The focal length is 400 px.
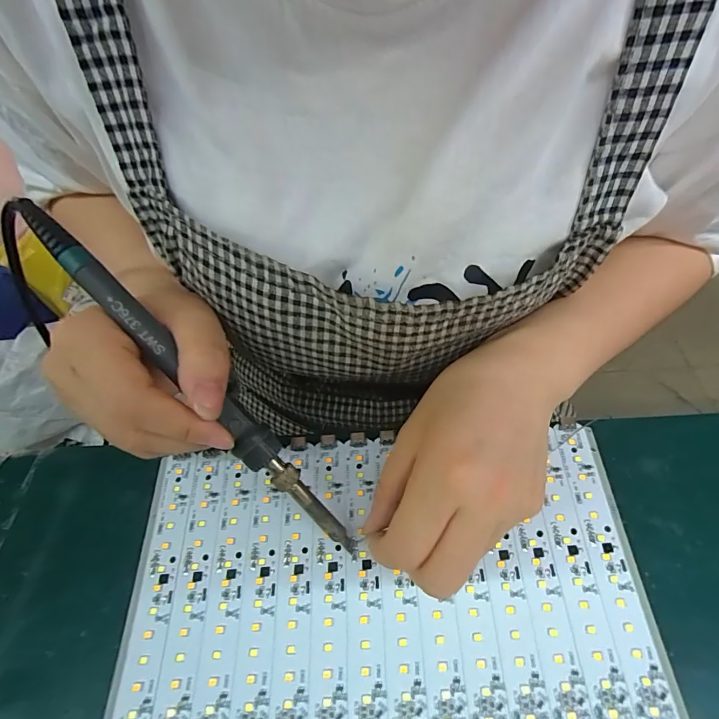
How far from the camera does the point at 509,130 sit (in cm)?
15.3

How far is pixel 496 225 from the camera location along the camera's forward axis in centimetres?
17.3

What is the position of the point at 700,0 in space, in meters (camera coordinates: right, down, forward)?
(0.110, -0.115, 0.132)

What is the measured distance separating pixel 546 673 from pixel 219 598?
0.156m

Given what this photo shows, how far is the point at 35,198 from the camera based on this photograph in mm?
316

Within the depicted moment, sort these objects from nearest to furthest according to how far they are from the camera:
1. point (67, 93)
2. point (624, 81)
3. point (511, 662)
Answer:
point (624, 81) < point (511, 662) < point (67, 93)

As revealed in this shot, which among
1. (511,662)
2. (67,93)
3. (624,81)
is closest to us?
(624,81)

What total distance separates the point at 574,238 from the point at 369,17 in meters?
0.118

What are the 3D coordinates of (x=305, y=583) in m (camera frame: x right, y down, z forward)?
(-0.026, 0.112, 0.195)

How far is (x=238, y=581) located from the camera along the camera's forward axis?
0.655ft

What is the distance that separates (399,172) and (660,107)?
9.9 centimetres

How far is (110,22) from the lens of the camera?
16.8 cm

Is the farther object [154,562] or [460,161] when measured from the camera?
[154,562]

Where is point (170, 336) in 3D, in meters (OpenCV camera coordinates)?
(-0.081, -0.009, 0.183)

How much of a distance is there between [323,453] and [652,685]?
186mm

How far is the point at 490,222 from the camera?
17.2 centimetres

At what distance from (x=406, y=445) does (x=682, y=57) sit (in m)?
0.178

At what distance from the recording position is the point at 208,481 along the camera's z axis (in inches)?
9.04

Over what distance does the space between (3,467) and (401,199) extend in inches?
11.33

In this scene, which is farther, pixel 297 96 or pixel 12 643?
pixel 12 643

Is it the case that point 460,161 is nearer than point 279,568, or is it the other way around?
point 460,161

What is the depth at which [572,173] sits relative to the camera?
0.538 feet

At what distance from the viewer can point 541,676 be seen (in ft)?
0.531
